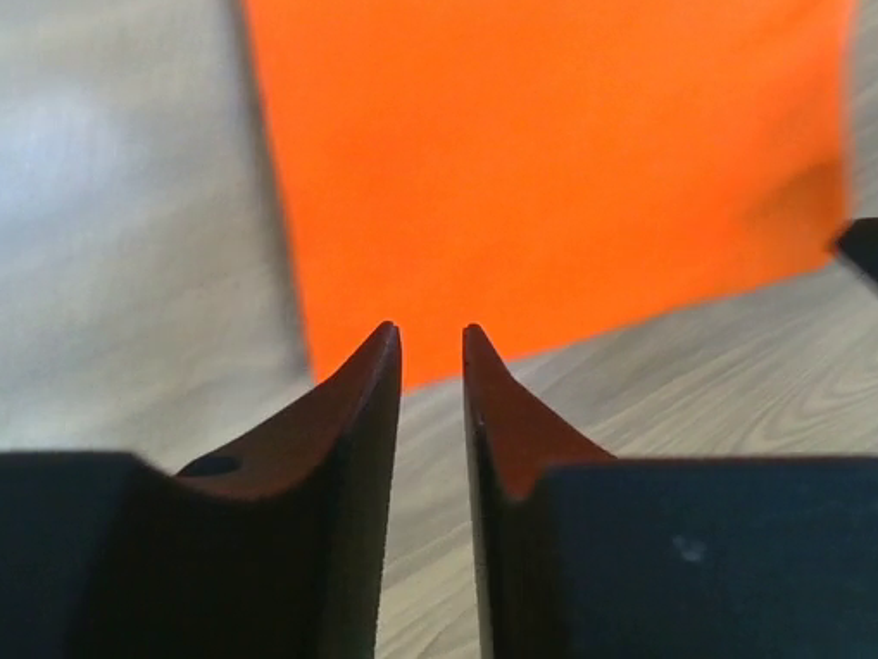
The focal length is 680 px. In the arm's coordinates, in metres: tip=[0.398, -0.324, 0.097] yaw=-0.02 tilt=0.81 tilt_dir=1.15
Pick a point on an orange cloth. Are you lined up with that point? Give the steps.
Orange cloth: at (549, 54)
Spot straight below the gripper: (349, 281)
Error right in the image ≈ 0.072 m
Error up in the image ≈ 0.073 m
Image right, in the arm's axes = (cos(yaw), sin(yaw)) = (cos(-0.02), sin(-0.02)) = (1.000, -0.020)
Image up, in the arm's axes = (-sin(yaw), cos(yaw)) = (0.020, 1.000)
Move = error right × image right + error up × image up = 0.072 × (1.000, -0.020) + 0.073 × (0.020, 1.000) = (0.073, 0.072) m
Target = tip + move = (0.398, -0.324) + (0.073, 0.072) = (0.471, -0.252) m
Distance to move = √(0.073² + 0.072²) = 0.103 m
Lined up (within 0.02 m)? 0.103 ≥ 0.02, so no
